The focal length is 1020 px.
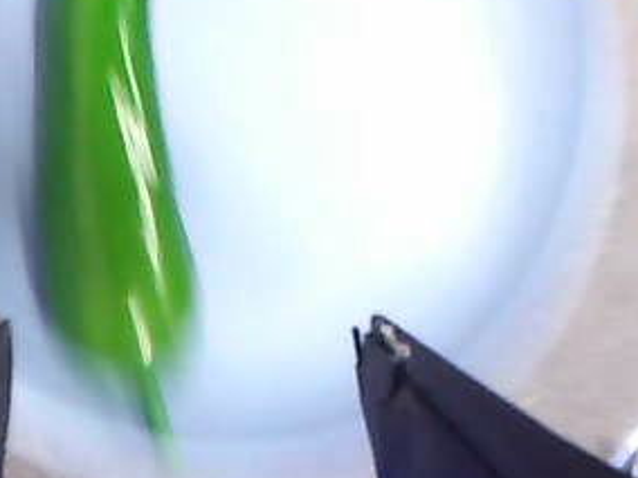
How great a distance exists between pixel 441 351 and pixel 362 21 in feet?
0.364

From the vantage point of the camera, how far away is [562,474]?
0.095m

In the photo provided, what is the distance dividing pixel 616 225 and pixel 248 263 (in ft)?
0.540

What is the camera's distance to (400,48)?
0.313m

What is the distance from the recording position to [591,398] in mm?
387

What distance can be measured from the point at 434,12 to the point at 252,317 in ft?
0.359

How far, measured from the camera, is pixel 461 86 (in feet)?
1.084

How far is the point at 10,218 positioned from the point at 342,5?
0.371 feet

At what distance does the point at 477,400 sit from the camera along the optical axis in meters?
0.110

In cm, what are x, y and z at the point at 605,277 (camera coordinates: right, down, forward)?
(10.4, 1.3, 39.7)

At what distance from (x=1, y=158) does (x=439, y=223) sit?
147 millimetres

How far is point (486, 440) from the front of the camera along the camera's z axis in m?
0.100

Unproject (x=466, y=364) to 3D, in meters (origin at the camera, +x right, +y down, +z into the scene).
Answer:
(0.046, 0.040, 0.341)

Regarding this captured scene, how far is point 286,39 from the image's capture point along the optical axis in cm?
28.0

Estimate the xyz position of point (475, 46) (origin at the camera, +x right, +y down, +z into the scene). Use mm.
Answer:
(49, -61, 328)

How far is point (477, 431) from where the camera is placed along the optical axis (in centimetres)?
10.2

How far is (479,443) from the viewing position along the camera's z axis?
0.327 feet
